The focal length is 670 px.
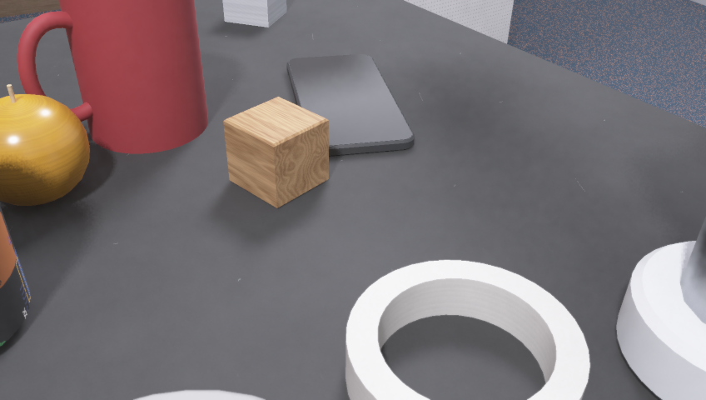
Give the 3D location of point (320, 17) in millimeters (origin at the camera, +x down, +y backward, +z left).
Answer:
(-183, -676, 32)

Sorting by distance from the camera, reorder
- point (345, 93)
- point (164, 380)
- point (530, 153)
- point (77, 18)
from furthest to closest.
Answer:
point (345, 93) → point (530, 153) → point (77, 18) → point (164, 380)

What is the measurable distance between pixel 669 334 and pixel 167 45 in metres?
0.325

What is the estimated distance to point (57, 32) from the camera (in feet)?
2.074

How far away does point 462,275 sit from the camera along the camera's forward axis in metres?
0.320

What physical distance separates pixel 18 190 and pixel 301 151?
6.26 inches

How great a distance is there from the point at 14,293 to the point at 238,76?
29.7 centimetres

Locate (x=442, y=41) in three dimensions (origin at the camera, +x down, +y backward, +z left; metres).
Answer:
(-0.149, -0.630, -0.084)

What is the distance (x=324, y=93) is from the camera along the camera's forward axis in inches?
20.27

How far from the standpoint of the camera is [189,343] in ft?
1.029

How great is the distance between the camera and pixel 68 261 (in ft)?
1.183

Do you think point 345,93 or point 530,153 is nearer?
point 530,153

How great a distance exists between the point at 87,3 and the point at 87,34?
0.021m

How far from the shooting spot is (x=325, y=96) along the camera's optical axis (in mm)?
511

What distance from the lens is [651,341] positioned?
28.4 cm

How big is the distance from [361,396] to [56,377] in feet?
0.449

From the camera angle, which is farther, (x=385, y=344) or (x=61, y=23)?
(x=61, y=23)

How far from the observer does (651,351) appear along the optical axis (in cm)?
28.5

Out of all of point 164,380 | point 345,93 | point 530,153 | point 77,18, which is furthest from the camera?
point 345,93

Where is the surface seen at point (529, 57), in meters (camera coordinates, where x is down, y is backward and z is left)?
(-0.128, -0.602, -0.159)

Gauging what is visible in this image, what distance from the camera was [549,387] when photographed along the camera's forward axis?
0.872 ft

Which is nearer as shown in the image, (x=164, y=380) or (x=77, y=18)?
(x=164, y=380)

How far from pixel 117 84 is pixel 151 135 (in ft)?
0.133
